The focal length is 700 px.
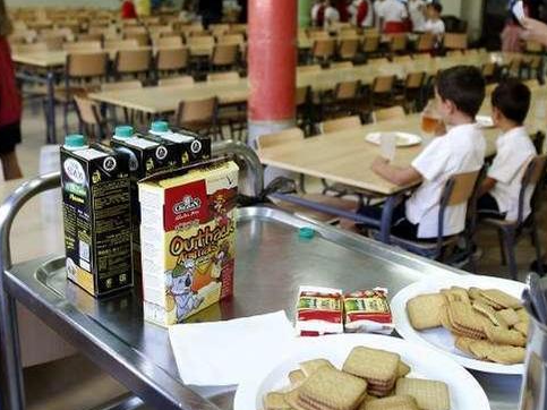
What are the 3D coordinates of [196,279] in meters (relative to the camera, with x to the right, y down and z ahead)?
(-0.12, 0.12, 1.12)

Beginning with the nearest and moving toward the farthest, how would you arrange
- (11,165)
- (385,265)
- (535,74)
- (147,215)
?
(147,215)
(385,265)
(11,165)
(535,74)

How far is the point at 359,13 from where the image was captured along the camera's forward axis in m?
12.8

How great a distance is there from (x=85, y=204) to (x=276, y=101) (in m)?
3.69

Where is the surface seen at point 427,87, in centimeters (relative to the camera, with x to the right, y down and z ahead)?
(147, -112, 665)

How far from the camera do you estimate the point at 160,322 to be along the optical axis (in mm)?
1096

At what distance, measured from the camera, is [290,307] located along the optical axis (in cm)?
118

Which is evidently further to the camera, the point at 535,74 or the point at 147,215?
the point at 535,74

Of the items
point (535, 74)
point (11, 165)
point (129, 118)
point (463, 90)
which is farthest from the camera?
point (535, 74)

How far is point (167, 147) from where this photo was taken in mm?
1188

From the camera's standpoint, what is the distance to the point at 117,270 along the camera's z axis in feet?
3.86

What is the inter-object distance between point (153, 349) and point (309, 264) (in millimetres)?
406

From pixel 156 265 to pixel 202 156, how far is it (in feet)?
0.81

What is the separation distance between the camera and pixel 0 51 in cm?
374

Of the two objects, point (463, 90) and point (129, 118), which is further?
point (129, 118)

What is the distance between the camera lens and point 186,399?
0.90m

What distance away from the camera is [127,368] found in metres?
0.98

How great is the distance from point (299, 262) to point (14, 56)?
21.1ft

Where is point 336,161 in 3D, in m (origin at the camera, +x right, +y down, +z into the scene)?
(0.29, -0.20, 3.24)

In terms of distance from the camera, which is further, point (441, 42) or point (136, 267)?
point (441, 42)

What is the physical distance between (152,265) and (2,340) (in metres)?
0.45

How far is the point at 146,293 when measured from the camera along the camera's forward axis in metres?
1.10

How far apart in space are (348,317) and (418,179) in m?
1.89
